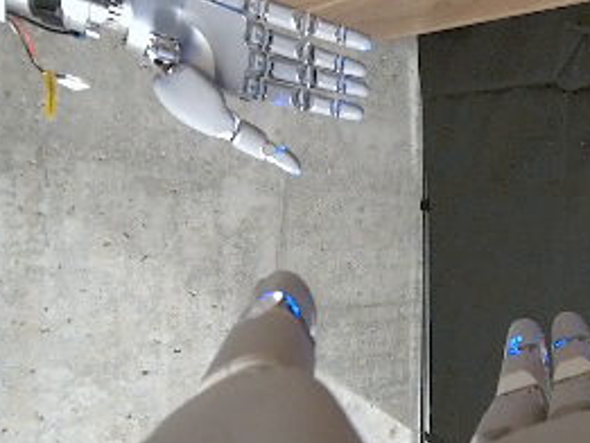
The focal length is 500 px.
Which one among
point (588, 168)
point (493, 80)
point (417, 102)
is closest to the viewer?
point (588, 168)

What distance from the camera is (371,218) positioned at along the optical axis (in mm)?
1102

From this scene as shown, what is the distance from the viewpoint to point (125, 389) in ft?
3.063

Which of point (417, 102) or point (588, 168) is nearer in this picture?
point (588, 168)

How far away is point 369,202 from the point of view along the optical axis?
1.097 metres

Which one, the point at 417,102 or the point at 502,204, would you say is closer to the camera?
the point at 502,204

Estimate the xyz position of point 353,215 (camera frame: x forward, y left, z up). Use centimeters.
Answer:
(108.7, -13.0, 1.0)

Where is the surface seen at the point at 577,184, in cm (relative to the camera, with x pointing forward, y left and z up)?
(74.5, -45.8, 6.2)

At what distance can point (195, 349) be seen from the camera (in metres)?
0.978

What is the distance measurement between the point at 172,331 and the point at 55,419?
0.202m

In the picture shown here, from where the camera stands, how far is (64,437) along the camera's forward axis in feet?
2.956

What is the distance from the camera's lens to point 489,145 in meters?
0.926

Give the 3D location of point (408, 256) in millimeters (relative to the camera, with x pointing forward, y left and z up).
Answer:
(1145, -263, -74)

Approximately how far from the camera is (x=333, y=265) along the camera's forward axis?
1.075 metres

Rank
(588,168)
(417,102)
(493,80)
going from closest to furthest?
(588,168), (493,80), (417,102)

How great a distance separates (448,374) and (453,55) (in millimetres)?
640

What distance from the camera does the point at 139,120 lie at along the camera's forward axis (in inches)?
36.07

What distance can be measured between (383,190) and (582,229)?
460 mm

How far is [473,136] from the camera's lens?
963mm

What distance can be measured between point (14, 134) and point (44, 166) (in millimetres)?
48

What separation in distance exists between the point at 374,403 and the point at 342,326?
21.0cm

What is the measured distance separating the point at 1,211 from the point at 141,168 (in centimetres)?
18.7
